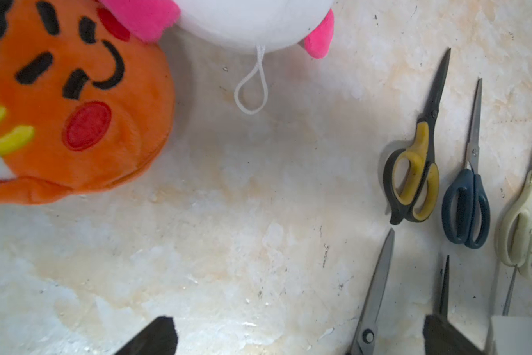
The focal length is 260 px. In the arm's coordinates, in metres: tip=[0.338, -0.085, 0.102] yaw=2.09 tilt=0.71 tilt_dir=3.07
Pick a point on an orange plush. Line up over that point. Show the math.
Orange plush: pixel (62, 98)
Spot straight below the gripper: (246, 274)
Gap right in the picture ≈ -0.084 m
Gap up in the picture ≈ 0.079 m
Picture right, in the arm's axes = (cos(yaw), sin(yaw)) = (cos(2.09), sin(2.09)) = (-0.496, 0.868)
Picture up, in the arm's axes = (-sin(yaw), cos(yaw)) = (-0.868, -0.496)
Move = gap right × picture right + gap up × picture up = -0.084 × (-0.496, 0.868) + 0.079 × (-0.868, -0.496) = (-0.027, -0.112) m
Goal = tip + move = (0.338, -0.085) + (-0.027, -0.112) = (0.311, -0.197) m
Distance to move = √((-0.027)² + (-0.112)²) = 0.115 m
Lined up before the move (within 0.02 m)? 0.115 ≥ 0.02, so no
